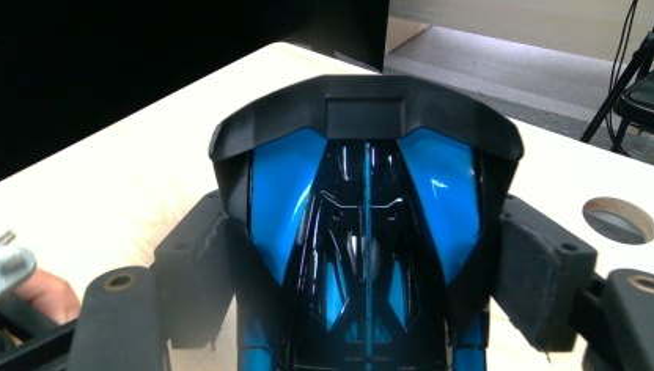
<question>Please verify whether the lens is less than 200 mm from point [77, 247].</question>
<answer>nope</answer>
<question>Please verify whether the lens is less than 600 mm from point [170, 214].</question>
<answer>yep</answer>
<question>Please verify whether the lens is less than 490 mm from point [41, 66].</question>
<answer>nope</answer>
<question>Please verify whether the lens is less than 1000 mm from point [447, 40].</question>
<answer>nope</answer>
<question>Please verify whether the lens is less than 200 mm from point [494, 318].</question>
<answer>nope</answer>
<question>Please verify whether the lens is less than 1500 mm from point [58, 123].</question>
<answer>yep</answer>
